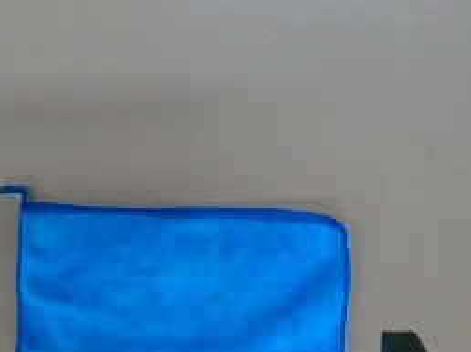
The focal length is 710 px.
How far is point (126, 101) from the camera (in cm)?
62.3
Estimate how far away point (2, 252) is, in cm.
64.6
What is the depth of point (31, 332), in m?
0.643
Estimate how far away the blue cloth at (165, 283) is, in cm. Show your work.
True span ≈ 30.0 cm
Edge pixels: (18, 272), (347, 297)
Apparent span = sqrt((347 - 18)^2 + (297 - 272)^2) = 330 px
Depth = focal length * true span / apparent span = 710 * 30.0 / 330 = 64.5 cm
